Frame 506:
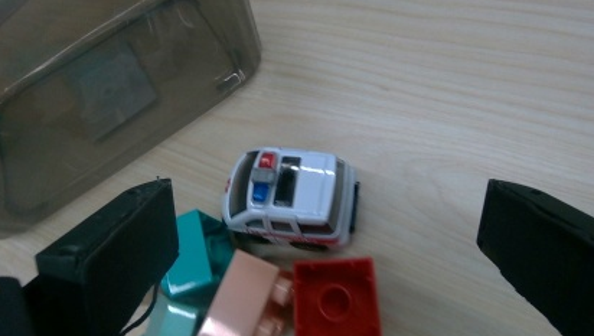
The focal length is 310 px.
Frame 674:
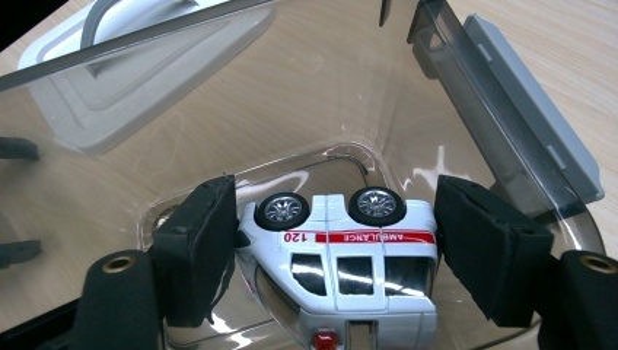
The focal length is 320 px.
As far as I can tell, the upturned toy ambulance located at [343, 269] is 8.3 cm from the camera.
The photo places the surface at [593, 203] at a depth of 21.3 cm.
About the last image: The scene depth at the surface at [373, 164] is 24.2 cm.
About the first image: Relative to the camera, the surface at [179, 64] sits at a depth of 21.1 cm.
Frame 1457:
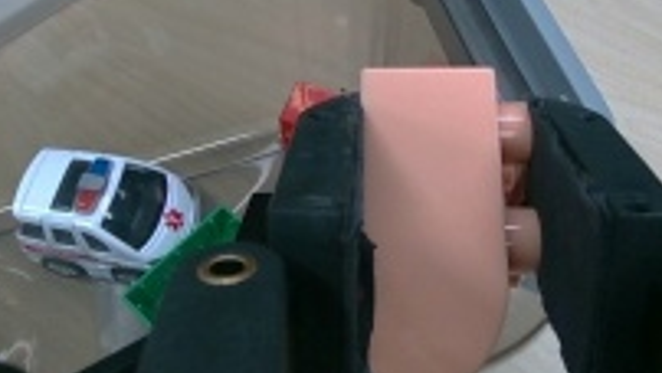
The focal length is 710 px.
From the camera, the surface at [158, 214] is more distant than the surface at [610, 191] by 19.5 cm.
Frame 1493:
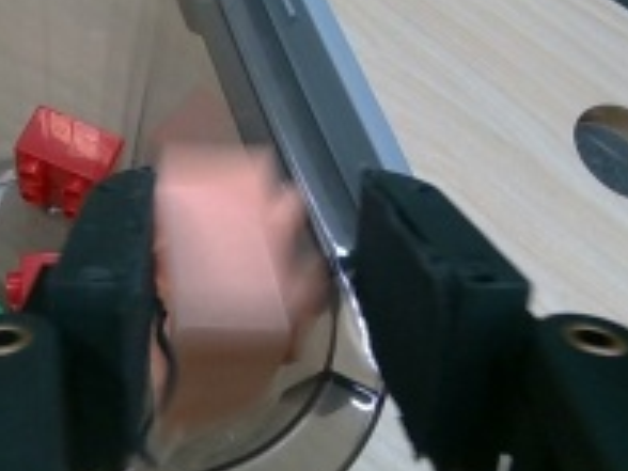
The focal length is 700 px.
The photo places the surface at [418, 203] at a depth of 9.1 cm.
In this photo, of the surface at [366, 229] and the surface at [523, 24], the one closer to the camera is the surface at [366, 229].
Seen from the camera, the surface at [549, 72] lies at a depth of 34.4 cm.
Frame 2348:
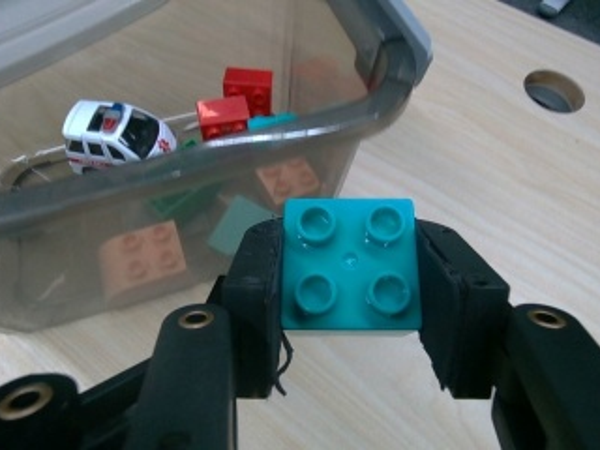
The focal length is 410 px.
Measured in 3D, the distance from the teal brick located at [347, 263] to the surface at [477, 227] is 19.9 cm.
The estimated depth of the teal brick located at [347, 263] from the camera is 9.4 cm.
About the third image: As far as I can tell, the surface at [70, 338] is 28.1 cm from the camera.
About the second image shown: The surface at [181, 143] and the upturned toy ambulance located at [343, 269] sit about 23.0 cm from each other.
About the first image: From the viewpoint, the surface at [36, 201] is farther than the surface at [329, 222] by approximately 7.0 cm.
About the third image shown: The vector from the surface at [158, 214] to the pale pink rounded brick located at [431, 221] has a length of 19.1 cm.
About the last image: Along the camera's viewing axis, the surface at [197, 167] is 12.2 cm out.
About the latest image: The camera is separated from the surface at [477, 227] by 26.3 cm.
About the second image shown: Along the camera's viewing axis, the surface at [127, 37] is 14.3 cm out.
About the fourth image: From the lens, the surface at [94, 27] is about 20.6 cm away.
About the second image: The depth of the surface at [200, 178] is 25.7 cm.
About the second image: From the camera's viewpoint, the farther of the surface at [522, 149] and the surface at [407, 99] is the surface at [407, 99].
